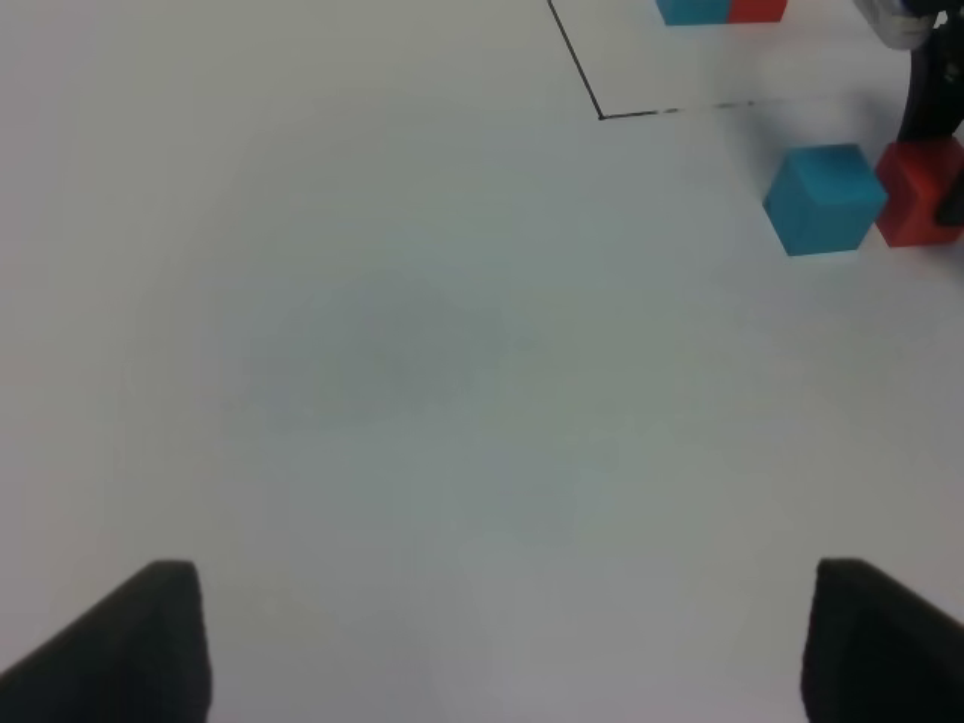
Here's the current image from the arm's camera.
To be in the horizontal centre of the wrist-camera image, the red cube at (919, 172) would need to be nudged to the left.
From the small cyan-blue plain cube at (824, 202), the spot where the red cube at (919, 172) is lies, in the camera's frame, 2 inches right, 1 inch up and 1 inch forward.
